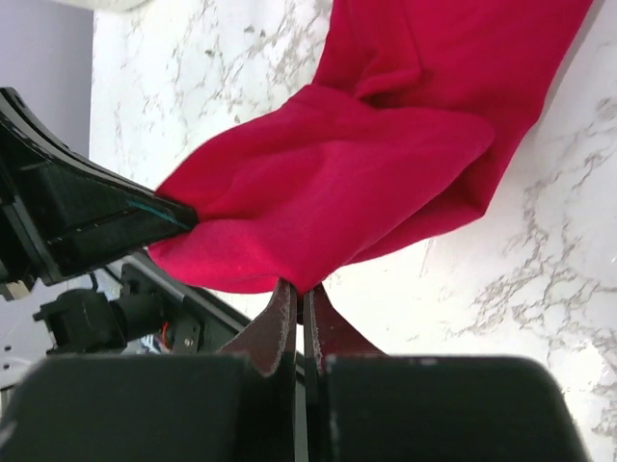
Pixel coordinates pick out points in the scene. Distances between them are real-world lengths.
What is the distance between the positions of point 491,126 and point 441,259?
0.351ft

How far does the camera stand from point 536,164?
0.821 feet

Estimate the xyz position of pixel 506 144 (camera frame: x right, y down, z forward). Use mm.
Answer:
(130, -57, 243)

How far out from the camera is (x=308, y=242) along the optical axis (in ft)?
0.47

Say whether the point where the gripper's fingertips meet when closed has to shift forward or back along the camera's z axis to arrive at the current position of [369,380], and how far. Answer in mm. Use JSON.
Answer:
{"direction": "back", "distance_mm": 117}

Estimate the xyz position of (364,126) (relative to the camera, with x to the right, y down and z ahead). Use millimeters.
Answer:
(38, -70, 248)

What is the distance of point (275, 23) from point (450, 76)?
0.20 meters

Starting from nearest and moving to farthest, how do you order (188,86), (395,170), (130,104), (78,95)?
(395,170)
(188,86)
(130,104)
(78,95)

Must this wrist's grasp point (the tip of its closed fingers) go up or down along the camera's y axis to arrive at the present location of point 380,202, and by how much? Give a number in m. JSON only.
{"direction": "up", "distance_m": 0.034}

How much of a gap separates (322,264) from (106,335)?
15.87 inches

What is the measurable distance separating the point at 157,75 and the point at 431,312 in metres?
0.44

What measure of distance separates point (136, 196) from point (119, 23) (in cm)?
44.9

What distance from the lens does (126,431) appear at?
0.099 ft

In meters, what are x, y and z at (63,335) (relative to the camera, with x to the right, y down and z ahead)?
(-0.273, 0.116, 0.418)

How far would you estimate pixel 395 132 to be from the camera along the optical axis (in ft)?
0.77

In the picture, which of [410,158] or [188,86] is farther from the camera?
[188,86]

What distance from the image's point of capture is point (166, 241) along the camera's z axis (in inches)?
9.39

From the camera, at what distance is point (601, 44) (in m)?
0.22

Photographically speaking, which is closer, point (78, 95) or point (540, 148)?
point (540, 148)

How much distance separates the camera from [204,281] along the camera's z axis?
0.20 m

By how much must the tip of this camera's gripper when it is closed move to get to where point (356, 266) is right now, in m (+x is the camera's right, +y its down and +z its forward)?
(0.047, 0.010, 0.196)

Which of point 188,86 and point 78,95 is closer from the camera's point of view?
point 188,86

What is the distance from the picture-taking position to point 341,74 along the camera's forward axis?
0.30 m

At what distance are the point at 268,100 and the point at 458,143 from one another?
225 mm

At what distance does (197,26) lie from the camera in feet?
1.42

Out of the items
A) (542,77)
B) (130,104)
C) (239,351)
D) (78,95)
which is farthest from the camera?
(78,95)

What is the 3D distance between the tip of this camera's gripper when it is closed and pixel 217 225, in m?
0.08
